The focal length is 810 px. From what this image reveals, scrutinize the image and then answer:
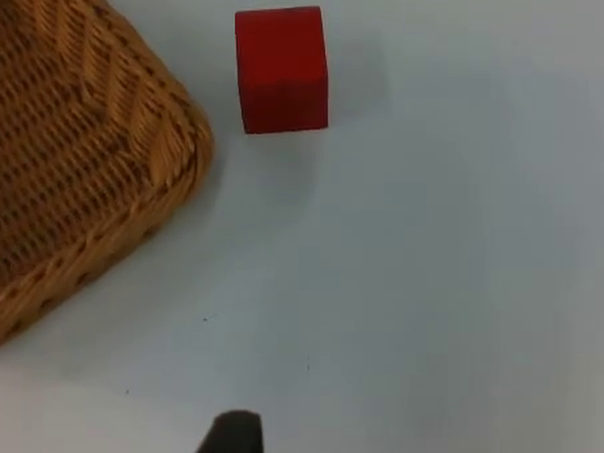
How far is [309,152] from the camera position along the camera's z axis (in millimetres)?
464

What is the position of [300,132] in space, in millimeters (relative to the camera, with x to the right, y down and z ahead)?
(-1, -55, 471)

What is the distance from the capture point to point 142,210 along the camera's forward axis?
37.2 cm

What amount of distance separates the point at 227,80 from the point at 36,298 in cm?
19.2

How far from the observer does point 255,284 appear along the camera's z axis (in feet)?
1.401

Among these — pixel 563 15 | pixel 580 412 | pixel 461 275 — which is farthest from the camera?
pixel 563 15

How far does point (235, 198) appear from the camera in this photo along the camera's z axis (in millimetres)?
451

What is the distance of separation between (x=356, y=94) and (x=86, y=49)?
0.155m

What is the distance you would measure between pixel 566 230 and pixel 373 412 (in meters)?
0.145

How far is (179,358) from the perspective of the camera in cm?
41.0

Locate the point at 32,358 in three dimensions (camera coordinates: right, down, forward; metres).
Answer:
(-0.137, 0.067, 0.412)

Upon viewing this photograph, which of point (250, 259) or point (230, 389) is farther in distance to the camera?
point (250, 259)

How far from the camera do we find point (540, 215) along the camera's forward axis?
1.447 feet

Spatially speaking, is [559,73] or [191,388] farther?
[559,73]

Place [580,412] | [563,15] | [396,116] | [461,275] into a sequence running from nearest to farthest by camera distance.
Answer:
[580,412] < [461,275] < [396,116] < [563,15]

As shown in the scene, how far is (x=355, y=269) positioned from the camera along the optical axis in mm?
429

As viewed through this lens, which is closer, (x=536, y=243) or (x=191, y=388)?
(x=191, y=388)

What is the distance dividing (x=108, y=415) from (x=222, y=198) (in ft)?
0.432

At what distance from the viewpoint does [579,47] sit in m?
0.493

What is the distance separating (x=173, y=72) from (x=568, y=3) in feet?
0.810

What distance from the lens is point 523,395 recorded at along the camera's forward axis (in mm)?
396

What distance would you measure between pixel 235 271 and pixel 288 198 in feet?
0.172

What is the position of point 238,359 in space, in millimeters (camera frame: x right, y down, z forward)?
(-32, 68, 409)
